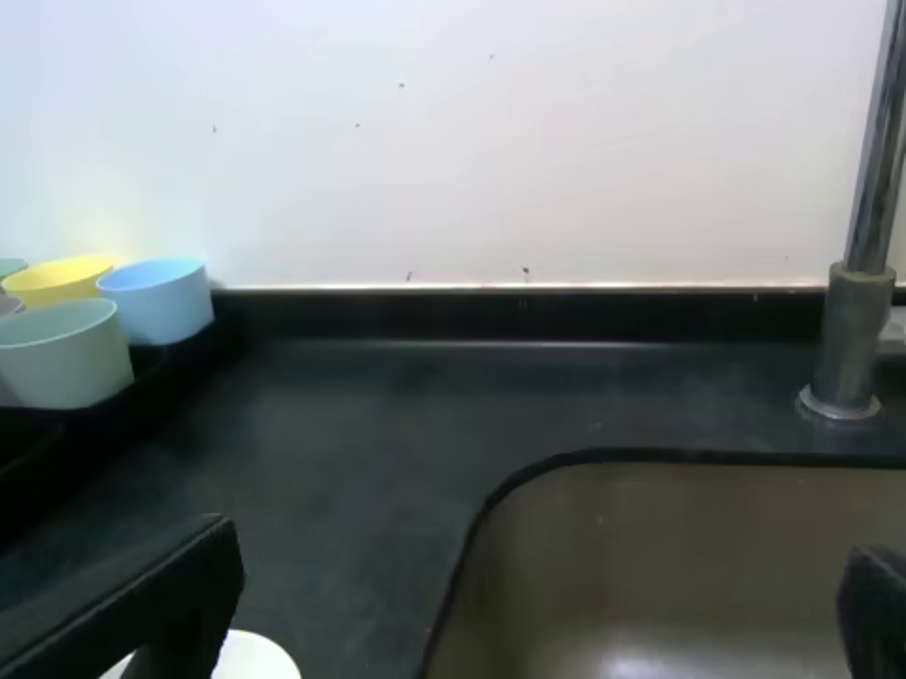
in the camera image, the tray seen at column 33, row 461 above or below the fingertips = above
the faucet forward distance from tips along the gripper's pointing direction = 24.9 cm
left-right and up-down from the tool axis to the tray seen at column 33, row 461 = 28.3 cm left, then 14.0 cm down
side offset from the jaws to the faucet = 18.5 cm right
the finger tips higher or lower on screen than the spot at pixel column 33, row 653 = higher
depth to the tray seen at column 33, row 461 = 33.8 cm
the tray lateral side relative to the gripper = left
